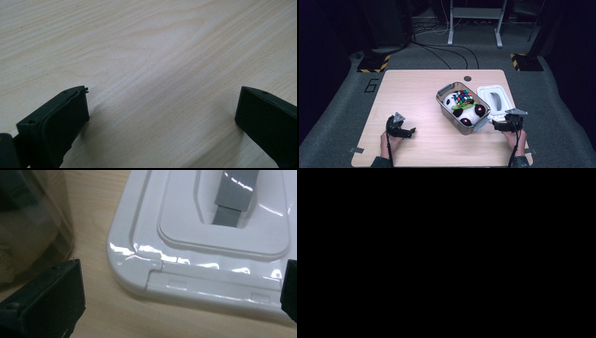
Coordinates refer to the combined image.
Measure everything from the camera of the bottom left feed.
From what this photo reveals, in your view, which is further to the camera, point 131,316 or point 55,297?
point 131,316

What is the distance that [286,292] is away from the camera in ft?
0.257

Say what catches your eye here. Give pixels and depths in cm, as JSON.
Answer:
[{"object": "white lid", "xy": [228, 247], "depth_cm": 14.0}, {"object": "storage box", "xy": [17, 219], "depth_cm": 10.9}]

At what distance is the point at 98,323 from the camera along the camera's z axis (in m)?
0.138

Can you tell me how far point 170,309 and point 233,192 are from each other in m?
0.094

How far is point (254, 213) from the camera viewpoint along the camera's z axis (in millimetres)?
154

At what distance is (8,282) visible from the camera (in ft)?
0.470

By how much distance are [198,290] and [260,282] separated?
0.041 meters

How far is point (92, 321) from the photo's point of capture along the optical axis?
0.139m

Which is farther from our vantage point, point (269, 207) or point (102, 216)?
point (102, 216)

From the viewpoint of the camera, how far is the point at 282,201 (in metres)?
0.159

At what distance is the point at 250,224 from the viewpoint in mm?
148

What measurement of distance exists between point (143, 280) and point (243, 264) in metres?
0.071

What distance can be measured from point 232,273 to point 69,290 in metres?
0.104

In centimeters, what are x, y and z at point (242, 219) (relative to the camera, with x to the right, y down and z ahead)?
(7.2, -2.6, 15.2)

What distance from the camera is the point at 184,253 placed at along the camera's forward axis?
0.147 meters

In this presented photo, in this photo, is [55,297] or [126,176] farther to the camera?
[126,176]

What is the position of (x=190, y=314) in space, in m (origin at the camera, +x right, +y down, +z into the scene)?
(0.028, 0.040, 0.134)
